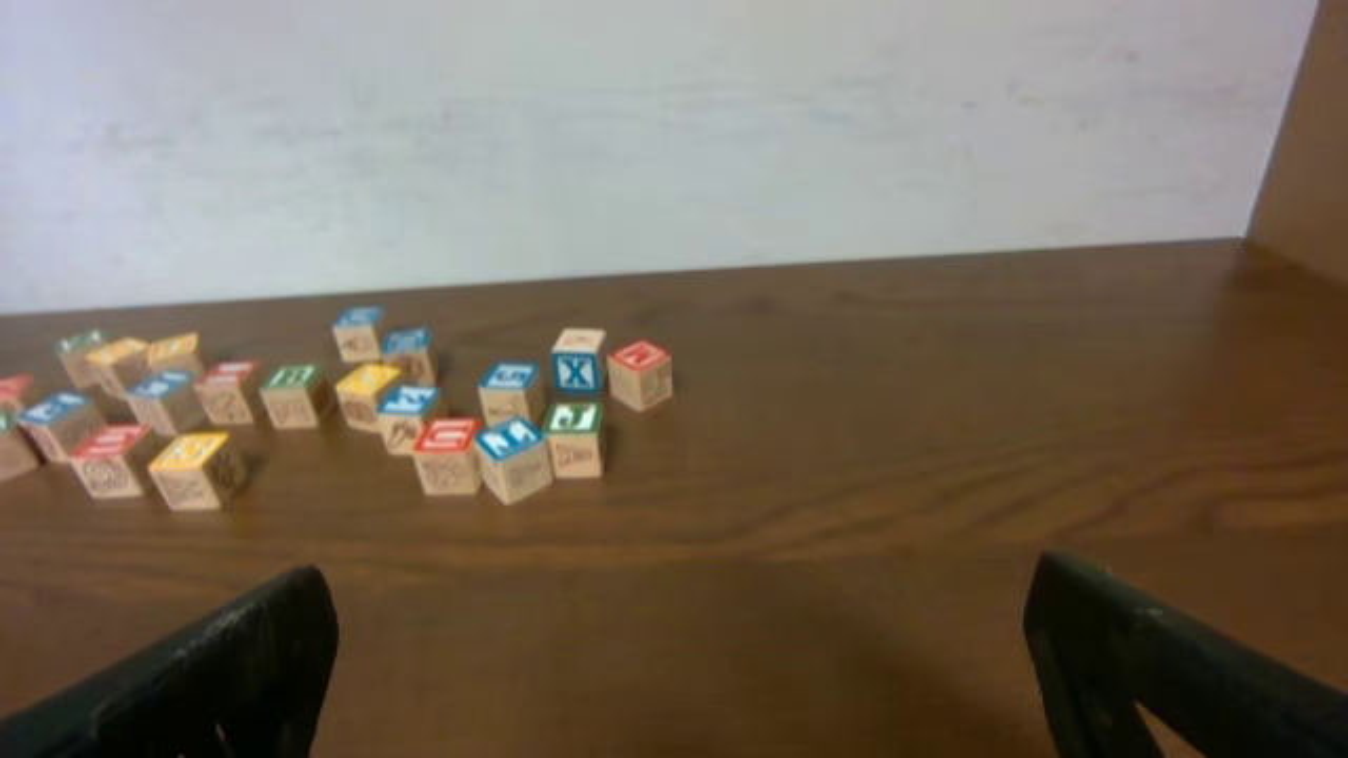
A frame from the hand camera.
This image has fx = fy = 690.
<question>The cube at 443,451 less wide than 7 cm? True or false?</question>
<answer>True</answer>
